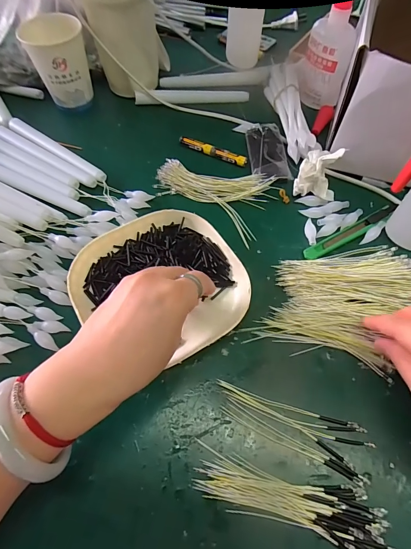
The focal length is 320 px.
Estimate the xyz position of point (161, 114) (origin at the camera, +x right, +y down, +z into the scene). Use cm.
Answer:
(-5.8, -20.9, 42.5)

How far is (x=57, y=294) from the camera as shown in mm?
292

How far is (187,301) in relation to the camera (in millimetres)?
212

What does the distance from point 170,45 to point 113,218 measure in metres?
0.313

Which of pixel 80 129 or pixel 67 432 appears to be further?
pixel 80 129

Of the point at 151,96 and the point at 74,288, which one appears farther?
the point at 151,96

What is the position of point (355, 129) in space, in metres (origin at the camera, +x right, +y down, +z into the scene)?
(0.147, -0.141, 0.317)

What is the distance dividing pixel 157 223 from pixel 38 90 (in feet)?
0.953

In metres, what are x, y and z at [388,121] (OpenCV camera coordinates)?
(0.167, -0.139, 0.296)

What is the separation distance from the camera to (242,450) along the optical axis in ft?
0.768

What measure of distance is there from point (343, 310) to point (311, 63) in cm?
30.8

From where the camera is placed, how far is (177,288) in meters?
0.206

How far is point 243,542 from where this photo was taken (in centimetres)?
20.8

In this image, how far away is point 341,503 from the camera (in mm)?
214

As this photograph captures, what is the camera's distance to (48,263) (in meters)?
0.305

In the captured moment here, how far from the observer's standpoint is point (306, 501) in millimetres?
215

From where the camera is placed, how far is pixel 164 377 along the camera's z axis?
26.0 cm

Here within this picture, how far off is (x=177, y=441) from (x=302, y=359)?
116 millimetres

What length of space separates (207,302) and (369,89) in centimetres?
23.5

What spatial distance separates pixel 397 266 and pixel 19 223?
35.5cm

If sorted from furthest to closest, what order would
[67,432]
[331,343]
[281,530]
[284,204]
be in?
[284,204]
[331,343]
[281,530]
[67,432]

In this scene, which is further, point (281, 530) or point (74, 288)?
point (74, 288)

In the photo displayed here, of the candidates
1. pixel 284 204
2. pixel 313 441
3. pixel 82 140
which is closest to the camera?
pixel 313 441
